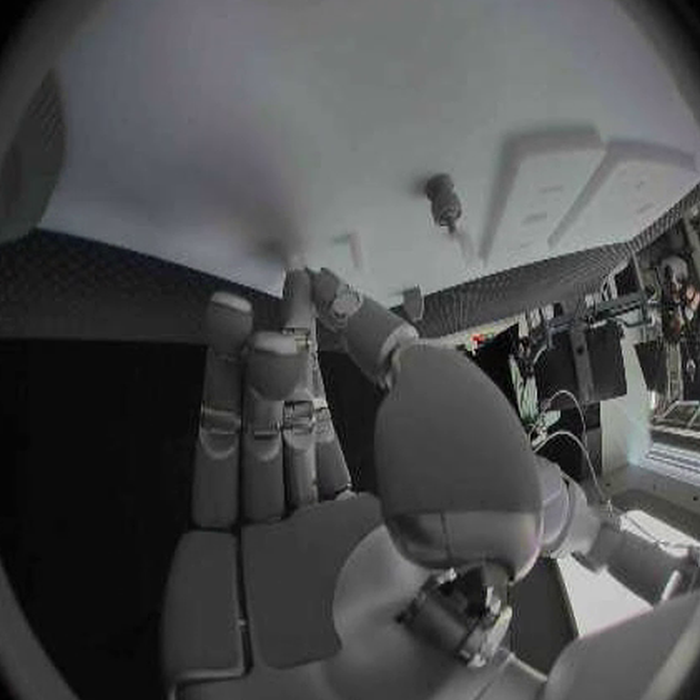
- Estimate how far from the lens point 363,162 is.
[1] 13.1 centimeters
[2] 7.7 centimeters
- 2
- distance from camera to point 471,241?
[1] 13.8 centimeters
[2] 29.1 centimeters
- 1
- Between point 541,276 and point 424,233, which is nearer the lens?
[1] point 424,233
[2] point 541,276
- 1
